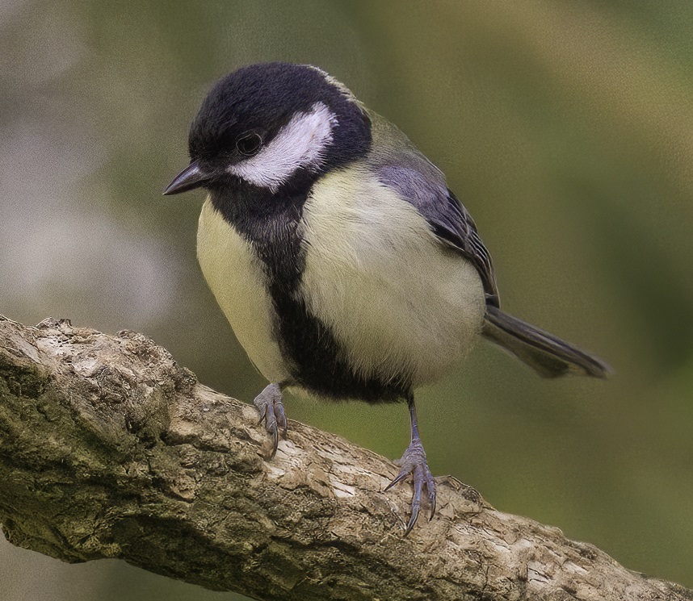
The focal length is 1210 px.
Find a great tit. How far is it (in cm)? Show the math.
Position in the image: (342, 252)
Edges: (212, 88), (432, 514)
Apparent size = √((432 - 212)² + (514 - 88)²) = 479 px
Real size ≈ 7.8 cm
Distance = focal length × real size / apparent size = 1210 × 7.8 / 479 = 19.7 cm
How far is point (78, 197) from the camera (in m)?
0.24
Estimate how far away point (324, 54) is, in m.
0.24
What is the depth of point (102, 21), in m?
0.24
